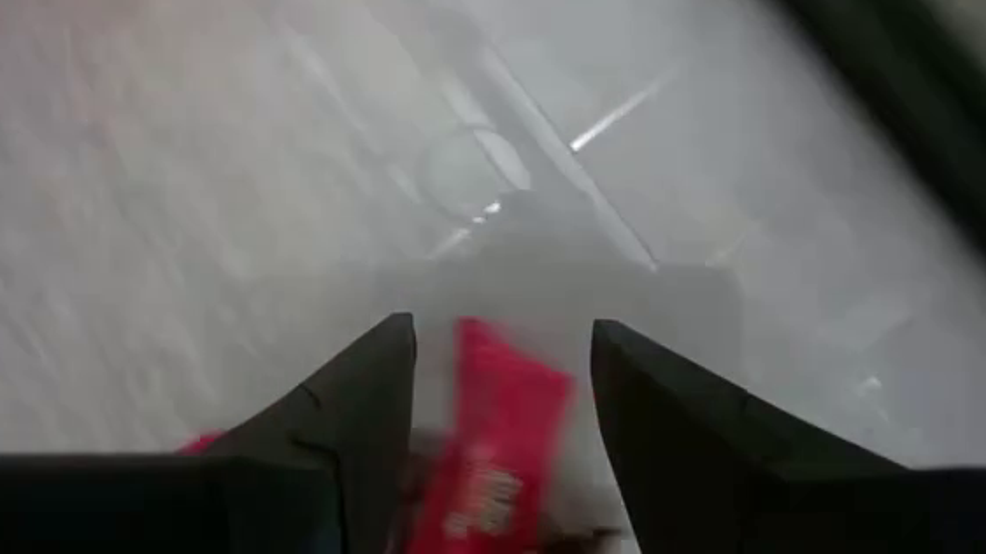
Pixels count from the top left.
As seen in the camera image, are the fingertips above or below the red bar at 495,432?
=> above
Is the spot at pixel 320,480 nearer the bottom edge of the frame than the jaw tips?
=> yes
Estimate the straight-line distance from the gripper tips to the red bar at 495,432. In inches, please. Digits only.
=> 2.1
